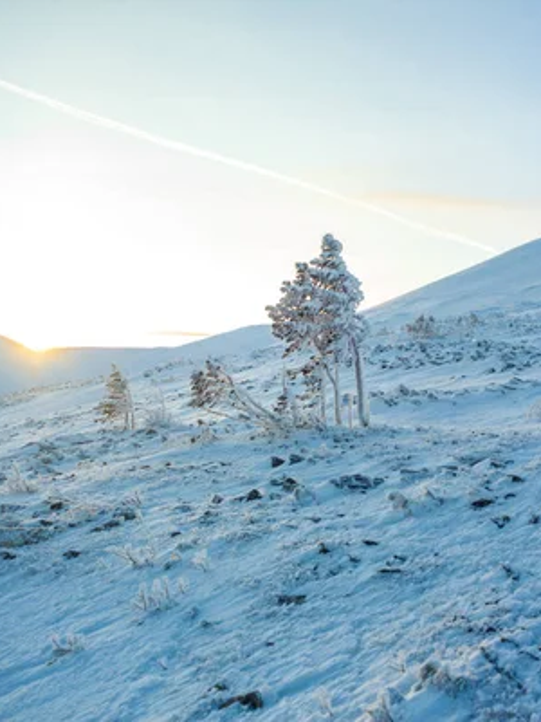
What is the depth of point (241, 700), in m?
4.309
